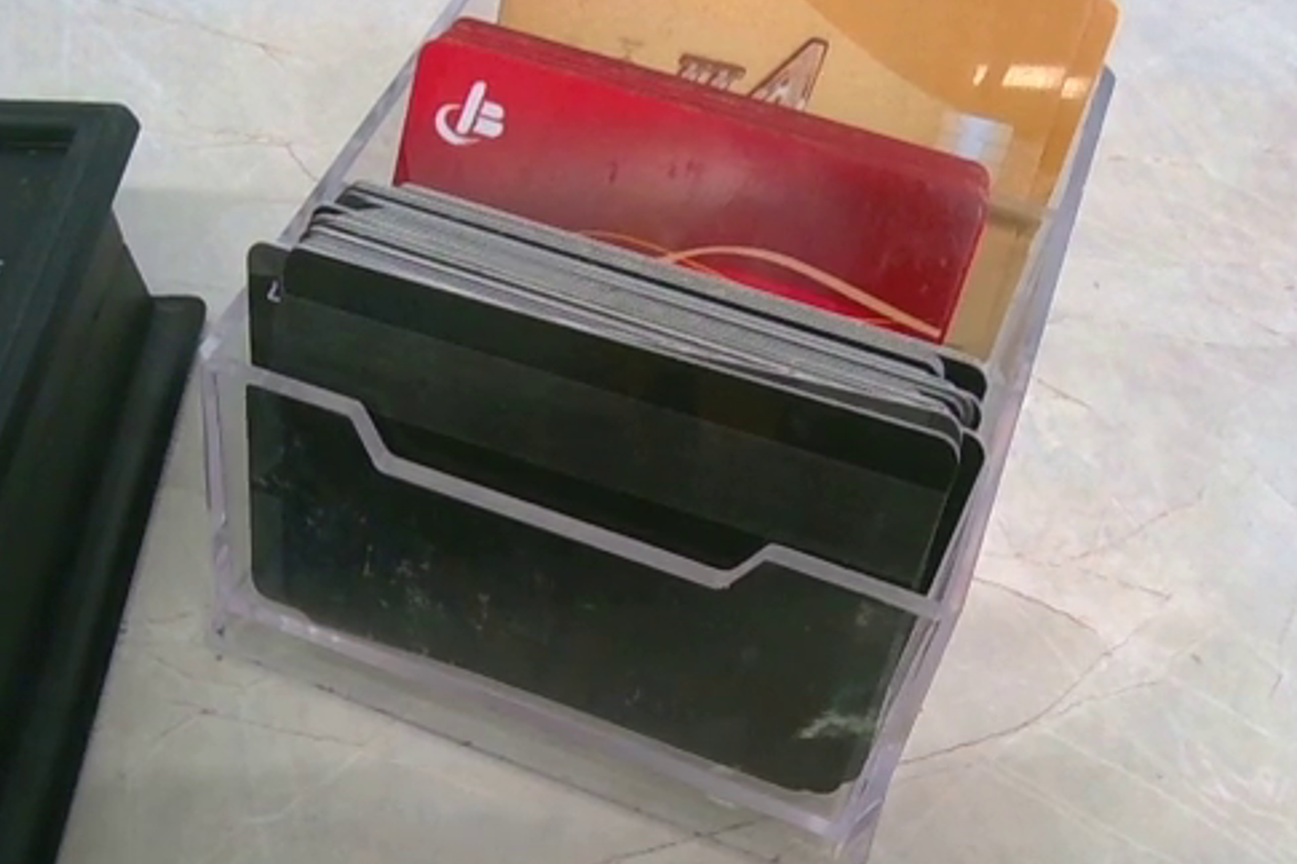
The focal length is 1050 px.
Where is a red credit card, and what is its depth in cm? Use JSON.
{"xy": [849, 220], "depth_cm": 14.7}
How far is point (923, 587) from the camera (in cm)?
12.6
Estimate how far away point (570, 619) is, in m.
0.146
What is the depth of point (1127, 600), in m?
0.185
